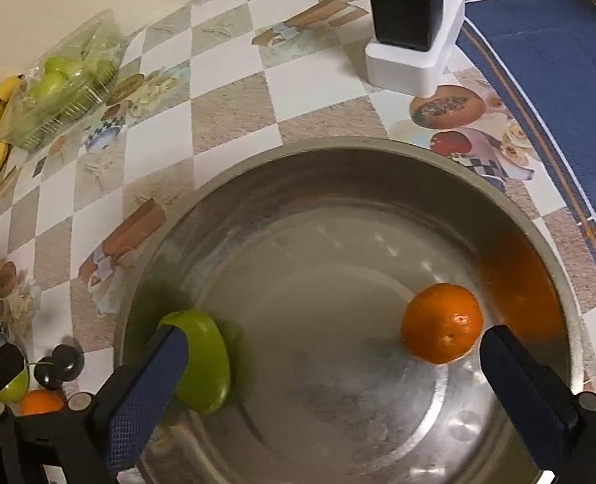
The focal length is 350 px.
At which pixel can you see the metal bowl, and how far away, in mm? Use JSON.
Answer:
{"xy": [334, 158], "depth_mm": 178}

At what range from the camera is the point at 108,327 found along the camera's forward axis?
0.709ft

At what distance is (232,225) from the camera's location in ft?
0.65

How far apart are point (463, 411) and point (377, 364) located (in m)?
0.05

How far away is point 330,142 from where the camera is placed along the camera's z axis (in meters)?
0.18

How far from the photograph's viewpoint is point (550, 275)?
0.12 meters

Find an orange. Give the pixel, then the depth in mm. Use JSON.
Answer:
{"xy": [442, 322], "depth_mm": 134}

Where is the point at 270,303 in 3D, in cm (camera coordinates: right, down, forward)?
(-1.6, 3.4, 18.9)

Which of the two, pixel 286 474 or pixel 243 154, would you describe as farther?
pixel 243 154

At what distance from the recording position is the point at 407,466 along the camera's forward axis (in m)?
0.14

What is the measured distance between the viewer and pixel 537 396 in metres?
0.06

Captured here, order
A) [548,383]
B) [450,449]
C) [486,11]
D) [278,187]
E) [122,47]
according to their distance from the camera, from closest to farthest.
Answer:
[548,383] < [450,449] < [278,187] < [486,11] < [122,47]

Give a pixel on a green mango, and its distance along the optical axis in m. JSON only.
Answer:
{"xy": [205, 363], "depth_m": 0.160}

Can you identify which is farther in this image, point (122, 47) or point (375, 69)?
point (122, 47)

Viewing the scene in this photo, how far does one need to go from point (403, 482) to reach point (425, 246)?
0.417ft

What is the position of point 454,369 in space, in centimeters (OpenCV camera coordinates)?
(7.7, 6.5, 15.2)

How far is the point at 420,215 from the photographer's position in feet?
0.57

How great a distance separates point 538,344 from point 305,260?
0.13 metres

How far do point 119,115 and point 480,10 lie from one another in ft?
1.15

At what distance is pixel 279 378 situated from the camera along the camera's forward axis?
0.17 m
